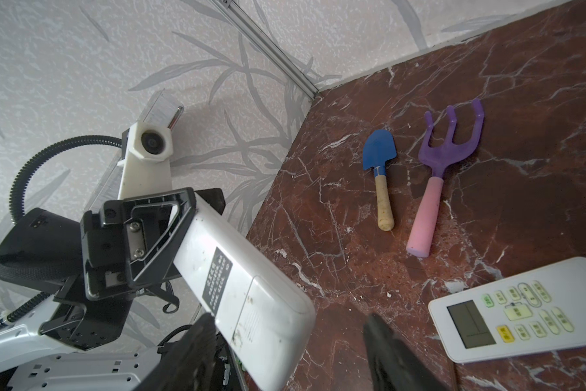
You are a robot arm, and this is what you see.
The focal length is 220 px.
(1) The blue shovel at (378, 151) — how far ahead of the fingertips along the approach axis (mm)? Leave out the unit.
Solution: 339
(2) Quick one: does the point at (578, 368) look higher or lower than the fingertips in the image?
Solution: lower
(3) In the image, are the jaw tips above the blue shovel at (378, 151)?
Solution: no
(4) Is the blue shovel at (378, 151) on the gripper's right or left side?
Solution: right
